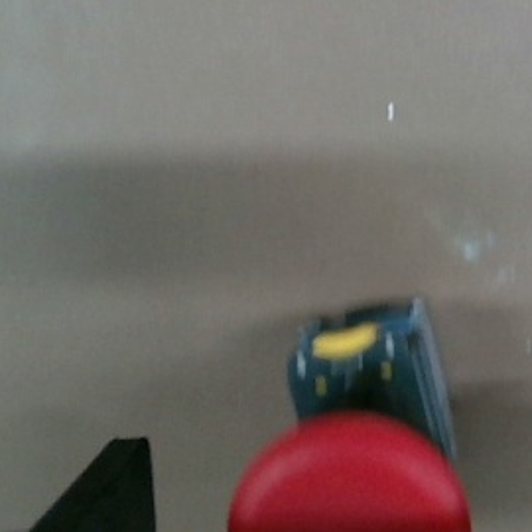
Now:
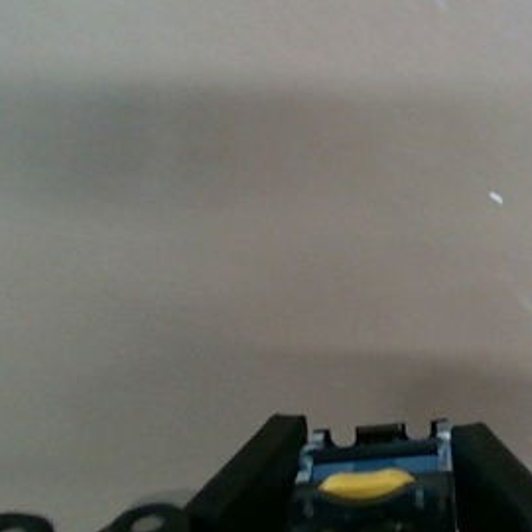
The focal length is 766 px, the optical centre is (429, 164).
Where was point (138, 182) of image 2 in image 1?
[18, 135]
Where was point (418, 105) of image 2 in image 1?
[300, 23]
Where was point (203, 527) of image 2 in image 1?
on the gripper
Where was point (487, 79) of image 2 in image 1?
out of view
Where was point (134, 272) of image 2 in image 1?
[23, 232]
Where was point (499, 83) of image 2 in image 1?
out of view
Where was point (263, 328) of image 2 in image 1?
[164, 277]
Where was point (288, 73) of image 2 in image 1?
[162, 4]
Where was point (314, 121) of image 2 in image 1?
[194, 51]
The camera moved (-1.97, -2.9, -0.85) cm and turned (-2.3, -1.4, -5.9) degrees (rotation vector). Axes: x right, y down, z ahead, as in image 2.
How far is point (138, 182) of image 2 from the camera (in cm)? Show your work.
Match in image 1: (18, 135)
Lens distortion: small
Corrected for the turn = (18, 135) rotated by (2.3, 1.4, 5.9) degrees = (47, 64)
Shift in y = 64 - 182 = -118 px
Pixels from centre = 64 - 164 = -100 px
Depth = (focal length * move down - pixels from centre * move ahead) / shift = (766 * (-2.9) - (-100) * (-0.85)) / (-118) = (-2221.4 - 85) / (-118) = -2306.4 / (-118) = 19.5 cm
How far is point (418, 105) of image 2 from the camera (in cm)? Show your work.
Match in image 1: (300, 23)
Lens distortion: small
Corrected for the turn = (300, 23) rotated by (2.3, 1.4, 5.9) degrees = (335, -20)
Shift in y = -20 - 105 = -125 px
Pixels from centre = -20 - 164 = -184 px
Depth = (focal length * move down - pixels from centre * move ahead) / shift = (766 * (-2.9) - (-184) * (-0.85)) / (-125) = (-2221.4 - 156.4) / (-125) = -2377.8 / (-125) = 19.0 cm
